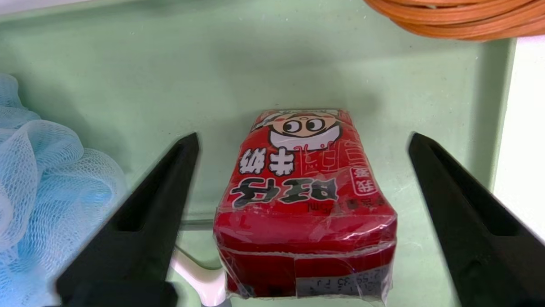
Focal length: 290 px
Say the depth of the carton at column 304, row 203. Measure in m. 0.078 meters.
Quick check: how far is the carton at column 304, row 203 from pixel column 228, row 25 (m)? 0.102 meters.
In this picture, how far from the camera is pixel column 70, row 228 (m)? 0.129 meters.
depth from camera for pixel column 226, row 83
Measure in m. 0.150 meters.
Estimate depth: pixel column 99, row 109. Measure in m. 0.161 meters.
does the camera sit more than 0.06 meters from pixel column 129, row 88 Yes.
Pixel column 228, row 25: less than 0.2 meters from camera? Yes.
Please tell me the depth of pixel column 283, row 269 as seen from the camera. Measure in m. 0.074 meters.
